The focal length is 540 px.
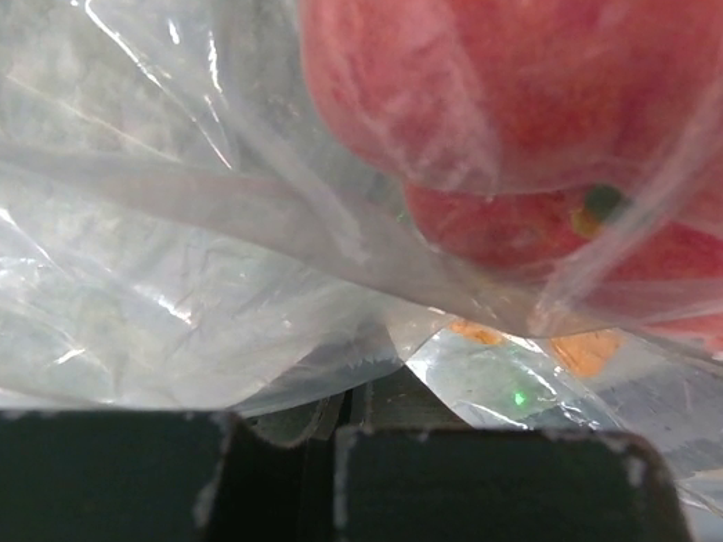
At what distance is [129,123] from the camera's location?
0.123 meters

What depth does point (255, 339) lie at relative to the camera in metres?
0.204

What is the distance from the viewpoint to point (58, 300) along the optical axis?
0.185 meters

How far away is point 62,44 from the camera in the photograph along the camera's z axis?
108 millimetres

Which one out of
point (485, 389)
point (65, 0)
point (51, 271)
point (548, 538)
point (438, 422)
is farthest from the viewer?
point (485, 389)

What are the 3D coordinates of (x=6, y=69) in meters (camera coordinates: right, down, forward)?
(-0.073, -0.041, 0.112)

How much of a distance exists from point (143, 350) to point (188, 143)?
4.53 inches

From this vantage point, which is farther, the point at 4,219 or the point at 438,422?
the point at 4,219

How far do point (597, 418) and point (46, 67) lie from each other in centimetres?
24.9

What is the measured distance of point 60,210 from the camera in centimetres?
15.2

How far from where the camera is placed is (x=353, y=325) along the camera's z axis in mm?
131

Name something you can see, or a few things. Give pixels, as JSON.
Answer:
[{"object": "red fruit", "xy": [524, 62]}]

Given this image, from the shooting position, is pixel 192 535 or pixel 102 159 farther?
pixel 102 159

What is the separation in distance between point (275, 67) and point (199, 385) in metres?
0.157

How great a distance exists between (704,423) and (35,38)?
284 millimetres

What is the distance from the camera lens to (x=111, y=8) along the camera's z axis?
0.102 metres

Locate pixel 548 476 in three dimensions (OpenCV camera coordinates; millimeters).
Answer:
(11, 12, 31)

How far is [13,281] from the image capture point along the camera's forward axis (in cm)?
17.2
